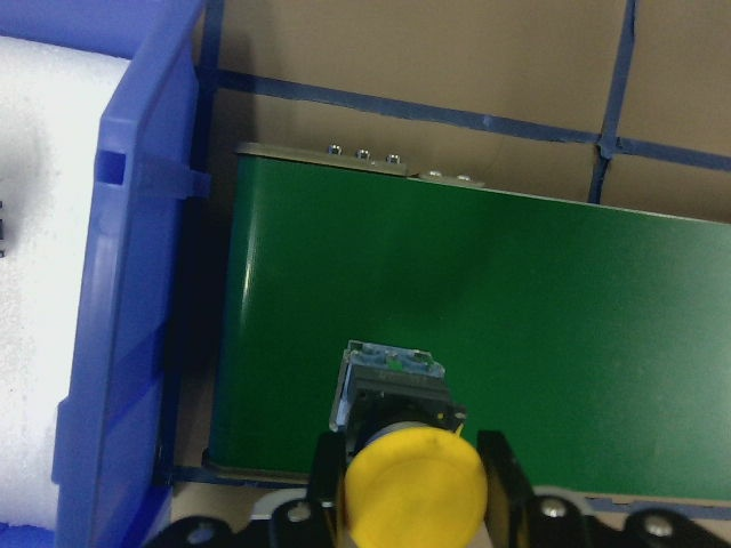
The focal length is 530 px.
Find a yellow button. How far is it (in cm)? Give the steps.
Position in the image: (417, 482)
Opposite edges: (345, 487), (487, 487)
Size in the image = 487 − 345 = 142 px
Physical size ≈ 3.5 cm
Depth = focal length × physical size ÷ size in the image = 530 × 3.5 ÷ 142 = 13.1 cm
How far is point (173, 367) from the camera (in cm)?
31.3
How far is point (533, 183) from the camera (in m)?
0.329
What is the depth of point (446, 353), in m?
0.261
